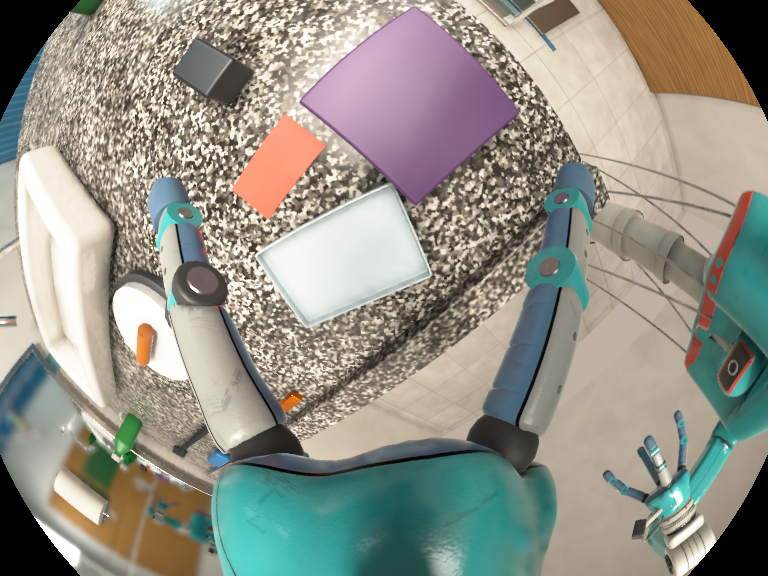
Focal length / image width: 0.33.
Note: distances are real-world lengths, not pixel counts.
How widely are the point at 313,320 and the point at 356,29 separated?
0.995 feet

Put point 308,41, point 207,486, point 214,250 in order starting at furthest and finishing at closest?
point 207,486, point 214,250, point 308,41

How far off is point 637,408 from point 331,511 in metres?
3.022

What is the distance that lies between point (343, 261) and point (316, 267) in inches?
1.12

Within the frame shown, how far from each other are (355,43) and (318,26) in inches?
1.62

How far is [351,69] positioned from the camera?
0.461 ft

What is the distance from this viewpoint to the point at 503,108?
157 millimetres

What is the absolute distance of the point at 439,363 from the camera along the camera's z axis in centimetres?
154.9

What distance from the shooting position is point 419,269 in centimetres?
25.4

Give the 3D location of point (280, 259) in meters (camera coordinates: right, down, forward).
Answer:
(-0.105, -0.029, 0.240)

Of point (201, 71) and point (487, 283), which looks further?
point (487, 283)

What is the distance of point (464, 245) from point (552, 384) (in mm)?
222

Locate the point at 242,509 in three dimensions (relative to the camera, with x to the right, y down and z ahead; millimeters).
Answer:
(-21, 33, 23)

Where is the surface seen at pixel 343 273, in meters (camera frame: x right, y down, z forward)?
(-0.041, -0.015, 0.252)

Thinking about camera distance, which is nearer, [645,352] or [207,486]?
[207,486]

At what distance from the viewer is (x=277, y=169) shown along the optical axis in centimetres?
19.7

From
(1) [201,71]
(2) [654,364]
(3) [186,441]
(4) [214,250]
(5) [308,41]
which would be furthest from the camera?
(2) [654,364]

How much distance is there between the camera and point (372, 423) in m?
1.572

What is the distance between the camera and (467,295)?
9.93 inches

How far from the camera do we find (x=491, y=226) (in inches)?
9.32

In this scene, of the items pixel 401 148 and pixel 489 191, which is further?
pixel 489 191

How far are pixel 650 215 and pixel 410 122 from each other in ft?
7.236

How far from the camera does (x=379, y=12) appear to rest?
12.7 cm
